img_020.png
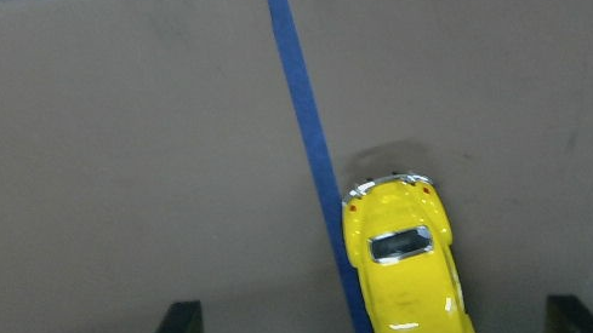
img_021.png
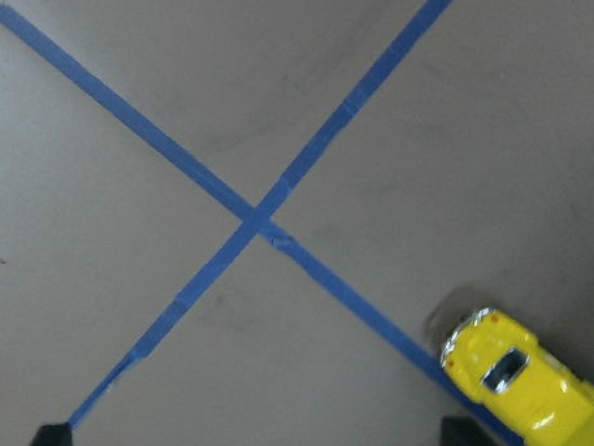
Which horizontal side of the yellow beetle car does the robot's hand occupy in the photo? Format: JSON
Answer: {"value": "left"}
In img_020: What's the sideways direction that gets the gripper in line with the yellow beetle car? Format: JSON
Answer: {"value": "right"}
